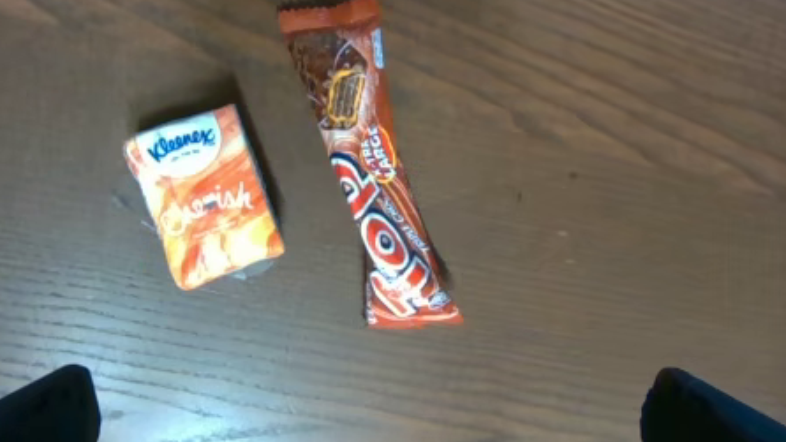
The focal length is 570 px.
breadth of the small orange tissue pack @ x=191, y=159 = 5 cm
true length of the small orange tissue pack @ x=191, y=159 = 7 cm
